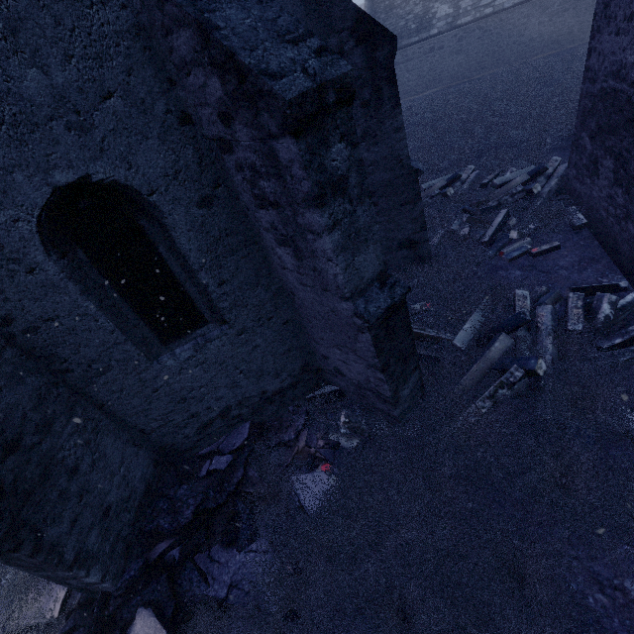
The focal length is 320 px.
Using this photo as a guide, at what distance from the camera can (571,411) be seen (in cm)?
361

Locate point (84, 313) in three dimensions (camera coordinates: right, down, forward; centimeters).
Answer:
(-229, -3, 312)

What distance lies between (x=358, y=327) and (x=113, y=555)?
3.52 metres

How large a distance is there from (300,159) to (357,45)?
3.37m

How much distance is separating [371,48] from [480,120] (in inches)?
417

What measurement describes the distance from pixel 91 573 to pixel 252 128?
432 centimetres

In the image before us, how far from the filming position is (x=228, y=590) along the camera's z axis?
326 cm

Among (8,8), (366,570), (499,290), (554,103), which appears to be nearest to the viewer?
(8,8)

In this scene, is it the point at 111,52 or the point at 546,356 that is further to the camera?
the point at 546,356

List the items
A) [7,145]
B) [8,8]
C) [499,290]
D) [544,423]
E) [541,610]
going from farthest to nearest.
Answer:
[499,290]
[544,423]
[541,610]
[7,145]
[8,8]

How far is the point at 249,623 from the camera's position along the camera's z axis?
320 centimetres

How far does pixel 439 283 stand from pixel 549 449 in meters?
3.26

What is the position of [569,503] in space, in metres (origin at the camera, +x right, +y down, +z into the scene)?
(2.44, 1.81, 3.07)

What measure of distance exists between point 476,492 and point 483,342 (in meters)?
2.08

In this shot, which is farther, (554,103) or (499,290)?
(554,103)

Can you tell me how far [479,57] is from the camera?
20.2 metres

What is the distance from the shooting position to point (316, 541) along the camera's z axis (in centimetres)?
350

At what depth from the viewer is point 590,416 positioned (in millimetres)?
3643

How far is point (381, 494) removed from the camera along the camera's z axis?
365cm

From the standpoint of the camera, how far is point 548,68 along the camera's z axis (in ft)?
51.0

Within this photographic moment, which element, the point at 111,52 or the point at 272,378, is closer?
the point at 111,52

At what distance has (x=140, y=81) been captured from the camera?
96.0 inches

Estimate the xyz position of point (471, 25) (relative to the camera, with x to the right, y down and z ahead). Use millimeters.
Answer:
(9385, -17774, 19312)
